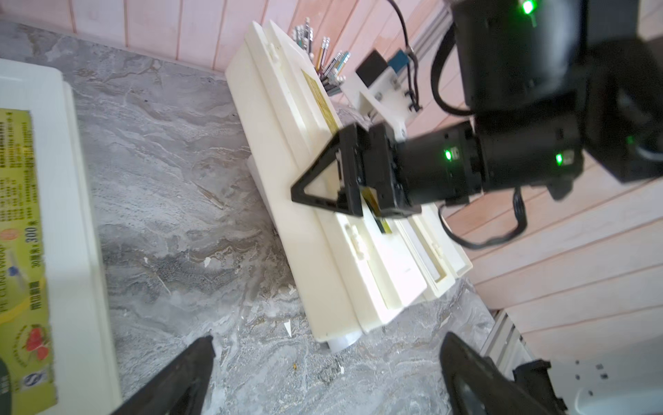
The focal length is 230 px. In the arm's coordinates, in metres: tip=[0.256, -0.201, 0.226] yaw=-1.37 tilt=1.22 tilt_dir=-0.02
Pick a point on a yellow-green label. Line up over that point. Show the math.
Yellow-green label: pixel (309, 78)
Spot straight below the gripper: (216, 387)
Offset right in the image ≈ -0.009 m (as if seen from straight overhead; perspective puts the point's pixel right of the landing spot)
Offset up in the image ≈ 0.272 m
Image right, in the arm's axes = (cos(yaw), sin(yaw)) = (cos(-1.37), sin(-1.37)) = (0.199, -0.980)
Image up, in the arm's axes = (-sin(yaw), cos(yaw)) = (0.980, 0.199)
Move = offset right * image right + offset up * image up = -0.009 * (0.199, -0.980) + 0.272 * (0.980, 0.199) = (0.265, 0.063) m
New position = tip + move = (0.256, -0.201) + (0.265, 0.063) = (0.521, -0.138) m
Length of the move = sqrt(0.265^2 + 0.063^2) = 0.272 m
Lined up before moving (within 0.02 m)? 0.272 >= 0.02, so no
